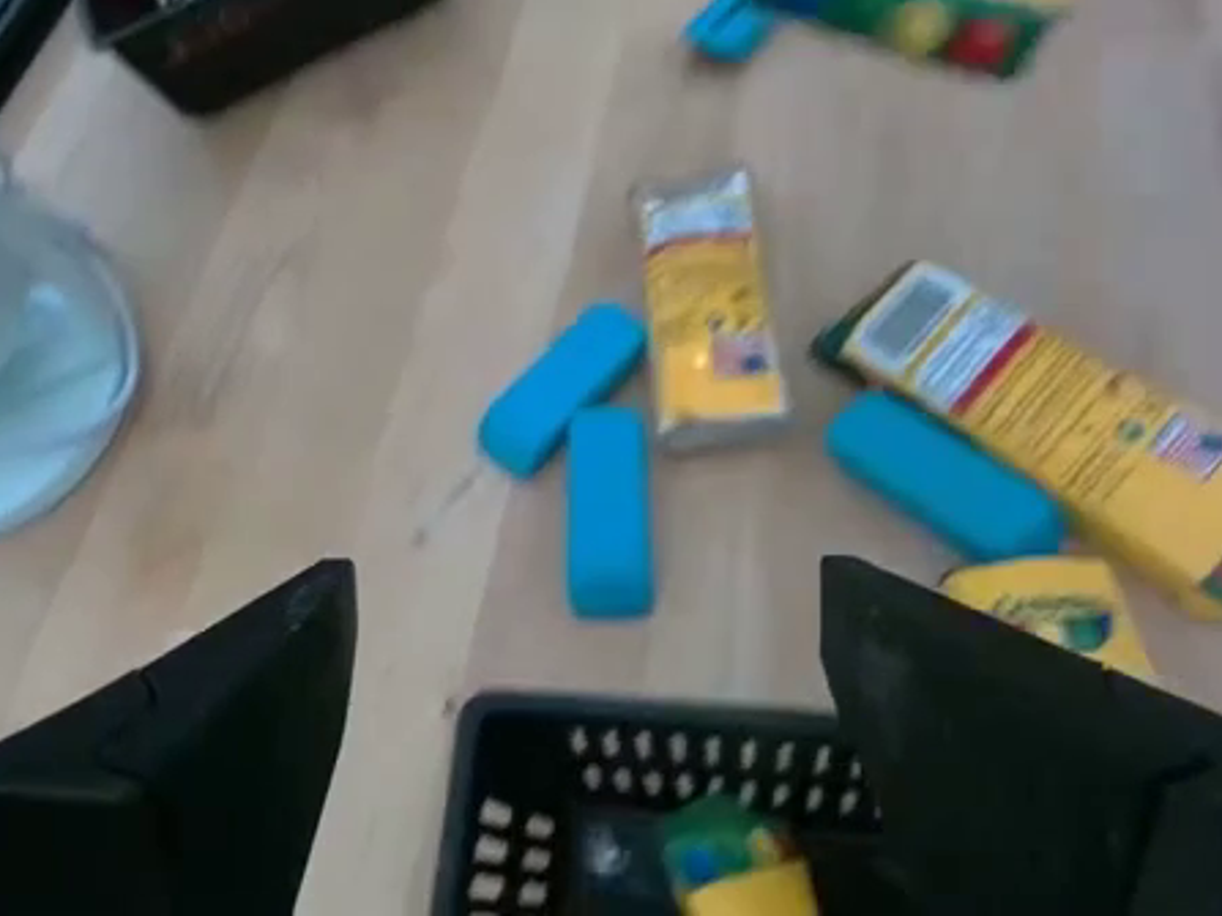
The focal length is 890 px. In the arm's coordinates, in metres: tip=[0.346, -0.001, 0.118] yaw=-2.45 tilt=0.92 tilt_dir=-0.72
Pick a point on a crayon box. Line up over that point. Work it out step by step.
Crayon box: at (723, 857)
Going straight down, the gripper lands at: (632, 738)
Gap right in the picture ≈ 0.015 m
Gap up in the picture ≈ -0.019 m
Picture right, in the arm's axes = (cos(yaw), sin(yaw)) = (cos(-2.45), sin(-2.45)) = (-0.770, -0.638)
Picture up, in the arm's axes = (-sin(yaw), cos(yaw)) = (0.638, -0.770)
Move = gap right × picture right + gap up × picture up = 0.015 × (-0.770, -0.638) + (-0.019) × (0.638, -0.770) = (-0.024, 0.005) m
Target = tip + move = (0.346, -0.001) + (-0.024, 0.005) = (0.322, 0.004) m
Length of the move = √((-0.024)² + 0.005²) = 0.025 m
Lined up already (within 0.02 m)? 0.025 ≥ 0.02, so no
